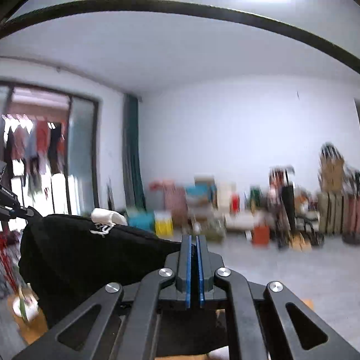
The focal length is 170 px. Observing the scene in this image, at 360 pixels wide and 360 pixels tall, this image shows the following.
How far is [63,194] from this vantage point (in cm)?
230.8

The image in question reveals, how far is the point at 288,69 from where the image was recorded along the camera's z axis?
6.597ft

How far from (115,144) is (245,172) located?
7.895 ft

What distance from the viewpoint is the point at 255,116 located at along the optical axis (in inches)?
99.80

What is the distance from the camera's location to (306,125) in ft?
7.129

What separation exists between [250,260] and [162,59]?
3.043 meters

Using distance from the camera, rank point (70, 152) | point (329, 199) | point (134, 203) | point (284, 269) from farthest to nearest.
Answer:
point (134, 203) → point (70, 152) → point (329, 199) → point (284, 269)

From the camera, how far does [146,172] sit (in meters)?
3.417

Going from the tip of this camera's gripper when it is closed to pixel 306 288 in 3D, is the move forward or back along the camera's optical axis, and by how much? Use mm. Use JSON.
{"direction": "forward", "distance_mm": 846}

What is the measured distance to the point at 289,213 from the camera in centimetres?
178.6

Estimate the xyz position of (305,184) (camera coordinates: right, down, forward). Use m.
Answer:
(2.018, 0.029, 2.228)

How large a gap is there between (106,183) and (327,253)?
3.652m

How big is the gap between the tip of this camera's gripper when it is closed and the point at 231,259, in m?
1.929

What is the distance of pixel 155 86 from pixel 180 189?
6.843 ft

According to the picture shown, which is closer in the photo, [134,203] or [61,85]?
[61,85]

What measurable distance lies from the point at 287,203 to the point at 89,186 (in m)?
3.033

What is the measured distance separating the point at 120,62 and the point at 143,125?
1.493 metres

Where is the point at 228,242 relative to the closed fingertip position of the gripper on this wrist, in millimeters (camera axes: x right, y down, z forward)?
(665, 823, 2095)

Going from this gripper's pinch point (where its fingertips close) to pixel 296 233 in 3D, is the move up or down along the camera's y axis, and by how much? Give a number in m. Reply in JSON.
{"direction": "down", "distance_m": 0.654}

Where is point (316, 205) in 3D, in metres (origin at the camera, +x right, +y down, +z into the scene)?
(2.085, 0.344, 1.976)

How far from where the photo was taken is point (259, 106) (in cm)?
249.4

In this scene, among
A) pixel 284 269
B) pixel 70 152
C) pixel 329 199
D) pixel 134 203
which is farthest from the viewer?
pixel 134 203

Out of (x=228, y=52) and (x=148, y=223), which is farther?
(x=148, y=223)

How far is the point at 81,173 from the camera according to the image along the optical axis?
256.6 cm

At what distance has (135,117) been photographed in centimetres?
338.7

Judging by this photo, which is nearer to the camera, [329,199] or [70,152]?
[329,199]

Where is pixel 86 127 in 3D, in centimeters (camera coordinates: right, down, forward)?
(-162.4, -93.9, 258.7)
